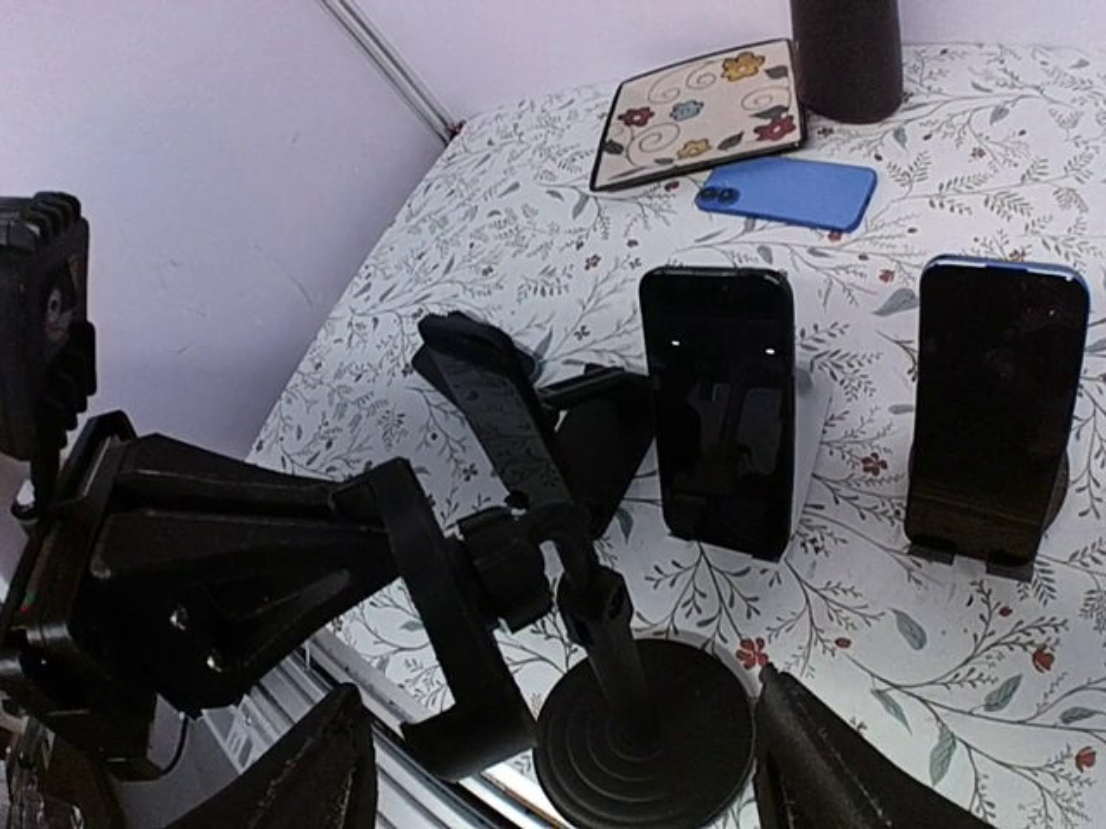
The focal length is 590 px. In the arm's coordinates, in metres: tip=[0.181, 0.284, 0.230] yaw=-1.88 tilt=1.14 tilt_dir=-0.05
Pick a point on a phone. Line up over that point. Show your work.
Phone: at (719, 323)
Going straight down, the gripper lands at: (785, 737)
Offset right in the image ≈ 0.028 m, ignoring height (the point only appears left of the landing spot because of the viewpoint)
Offset up in the image ≈ 0.159 m
Image right, in the arm's axes = (cos(yaw), sin(yaw)) = (cos(-1.88), sin(-1.88)) = (-0.304, -0.953)
Image up, in the arm's axes = (-sin(yaw), cos(yaw)) = (0.953, -0.304)
Move = offset right × image right + offset up × image up = 0.028 × (-0.304, -0.953) + 0.159 × (0.953, -0.304) = (0.143, -0.075) m
Target = tip + move = (0.181, 0.284) + (0.143, -0.075) = (0.324, 0.209) m
Length of the move = √(0.143² + (-0.075)²) = 0.161 m
Lined up before moving (within 0.02 m)? 0.161 ≥ 0.02, so no
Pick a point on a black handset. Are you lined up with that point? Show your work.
Black handset: at (1004, 323)
Going straight down, the gripper lands at: (785, 737)
Offset right in the image ≈ 0.140 m
Offset up in the image ≈ 0.115 m
Image right, in the arm's axes = (cos(yaw), sin(yaw)) = (cos(-1.88), sin(-1.88)) = (-0.304, -0.953)
Image up, in the arm's axes = (-sin(yaw), cos(yaw)) = (0.953, -0.304)
Move = offset right × image right + offset up × image up = 0.140 × (-0.304, -0.953) + 0.115 × (0.953, -0.304) = (0.067, -0.168) m
Target = tip + move = (0.181, 0.284) + (0.067, -0.168) = (0.248, 0.116) m
Length of the move = √(0.067² + (-0.168)²) = 0.181 m
Lined up (within 0.02 m)? 0.181 ≥ 0.02, so no
